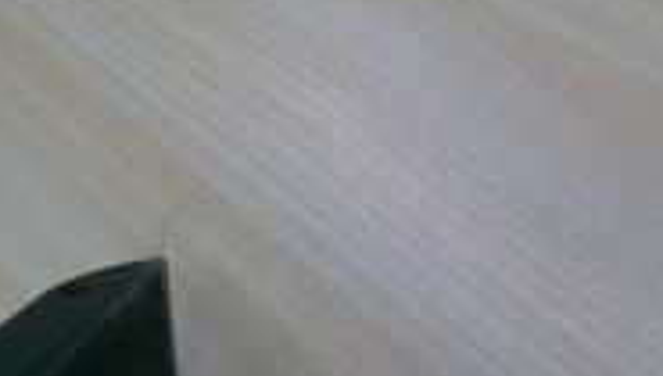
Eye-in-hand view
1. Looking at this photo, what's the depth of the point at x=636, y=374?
The point at x=636, y=374 sits about 9.5cm away.
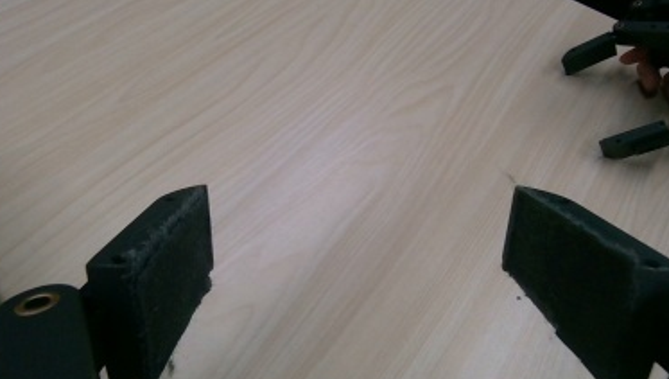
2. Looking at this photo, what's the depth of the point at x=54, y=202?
The point at x=54, y=202 sits about 24.4cm away.
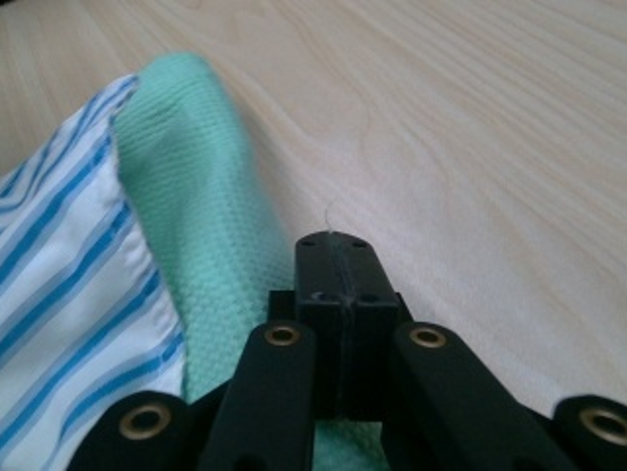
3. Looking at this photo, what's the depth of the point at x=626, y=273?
The point at x=626, y=273 sits about 12.7cm away.
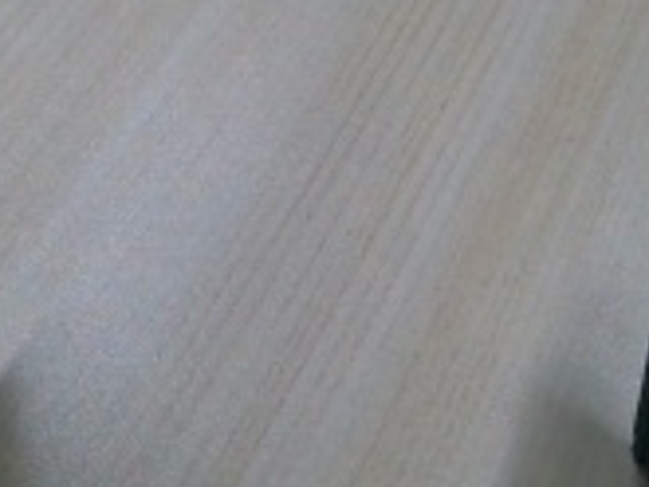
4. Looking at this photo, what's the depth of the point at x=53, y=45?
The point at x=53, y=45 sits about 12.9cm away.
